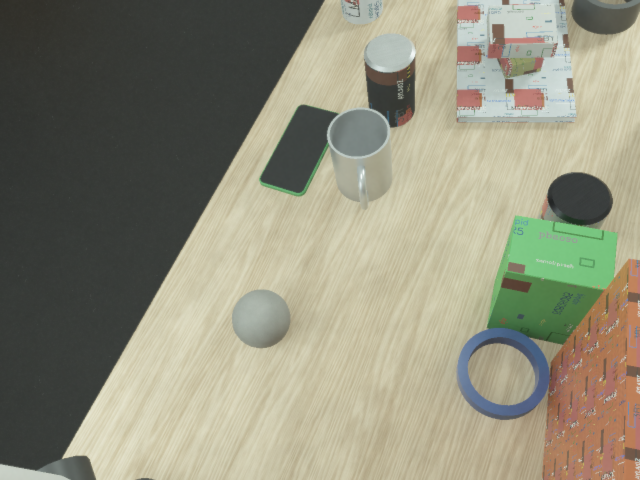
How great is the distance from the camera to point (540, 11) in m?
0.834

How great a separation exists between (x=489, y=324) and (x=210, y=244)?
0.376 m

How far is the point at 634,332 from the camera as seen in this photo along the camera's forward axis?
410mm

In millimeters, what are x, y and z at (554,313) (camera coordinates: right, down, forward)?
(241, 76, 615)

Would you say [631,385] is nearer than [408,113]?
Yes

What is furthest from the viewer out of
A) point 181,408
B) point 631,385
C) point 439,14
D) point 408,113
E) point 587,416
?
point 439,14

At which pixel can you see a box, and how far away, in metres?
(550, 277), 0.552 metres

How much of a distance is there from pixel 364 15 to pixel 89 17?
1558 mm

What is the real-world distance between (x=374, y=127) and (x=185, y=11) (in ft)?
5.099

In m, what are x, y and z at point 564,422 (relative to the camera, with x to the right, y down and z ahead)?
(0.230, 0.171, 0.561)

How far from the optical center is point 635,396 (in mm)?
392

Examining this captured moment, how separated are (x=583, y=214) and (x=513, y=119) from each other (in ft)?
0.822

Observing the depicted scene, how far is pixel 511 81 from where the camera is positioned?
0.853 m

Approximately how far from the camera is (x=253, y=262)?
2.591ft

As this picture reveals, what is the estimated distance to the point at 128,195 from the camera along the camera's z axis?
5.753 ft

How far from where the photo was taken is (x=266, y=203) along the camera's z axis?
32.63 inches

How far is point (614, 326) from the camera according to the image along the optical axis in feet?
1.460

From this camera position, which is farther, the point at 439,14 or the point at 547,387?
the point at 439,14

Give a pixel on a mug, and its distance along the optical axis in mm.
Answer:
[359,141], 811 mm
